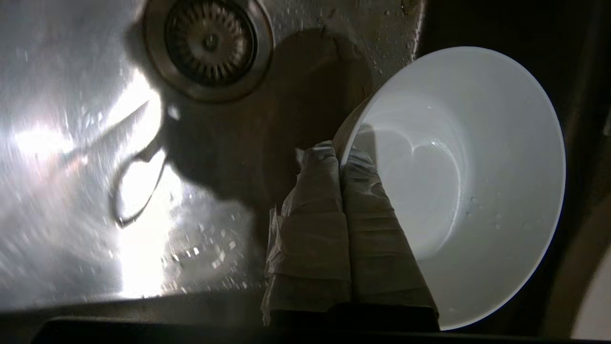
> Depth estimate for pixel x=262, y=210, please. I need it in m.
0.340 meters
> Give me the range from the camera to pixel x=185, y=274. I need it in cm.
31.4 centimeters
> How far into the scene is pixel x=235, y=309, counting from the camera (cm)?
33.9 centimeters
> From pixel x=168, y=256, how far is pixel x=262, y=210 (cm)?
10.5 centimeters
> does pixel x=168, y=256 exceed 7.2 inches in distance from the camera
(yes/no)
yes
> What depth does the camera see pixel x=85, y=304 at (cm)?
27.9 centimeters
